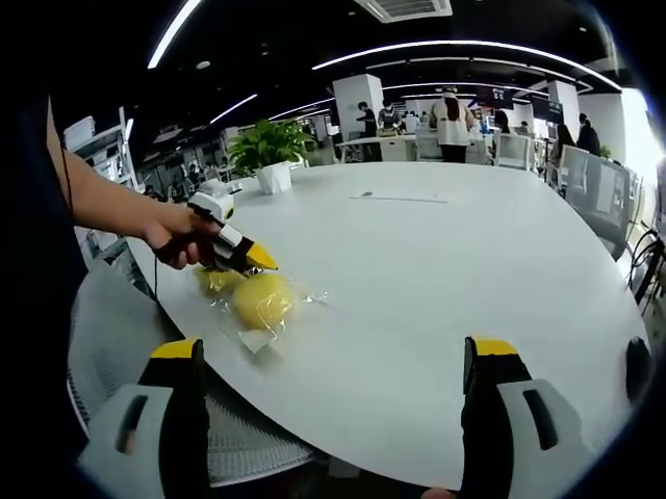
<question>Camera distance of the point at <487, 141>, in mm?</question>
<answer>Approximately 2312 mm.</answer>
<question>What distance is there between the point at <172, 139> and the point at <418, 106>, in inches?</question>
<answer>Approximately 286.4 in.</answer>
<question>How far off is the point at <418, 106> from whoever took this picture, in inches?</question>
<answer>Approximately 208.3 in.</answer>
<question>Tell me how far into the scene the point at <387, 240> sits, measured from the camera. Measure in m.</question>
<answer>Approximately 0.402 m.</answer>
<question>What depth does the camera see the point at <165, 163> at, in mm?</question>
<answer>Approximately 4429 mm.</answer>
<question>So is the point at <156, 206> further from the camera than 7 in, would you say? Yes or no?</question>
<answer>Yes.</answer>
